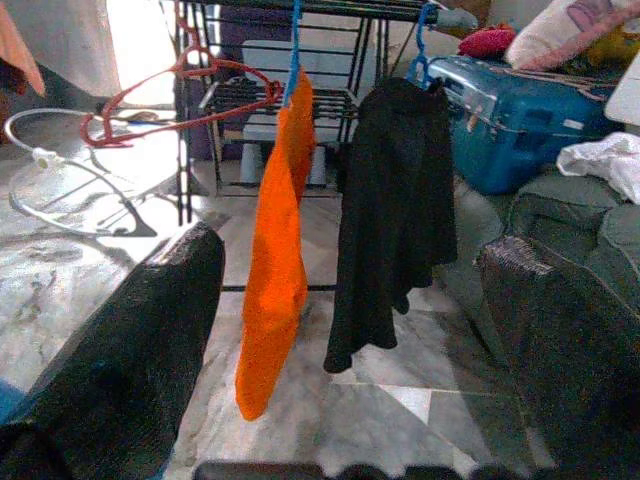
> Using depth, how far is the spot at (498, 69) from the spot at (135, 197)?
Around 44.5 inches.
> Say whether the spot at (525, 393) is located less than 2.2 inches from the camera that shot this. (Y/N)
N
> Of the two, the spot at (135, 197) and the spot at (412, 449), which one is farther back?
The spot at (135, 197), by depth.
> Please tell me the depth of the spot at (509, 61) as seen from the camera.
The depth is 41.1 inches.
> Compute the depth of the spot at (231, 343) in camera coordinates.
41.3 inches.
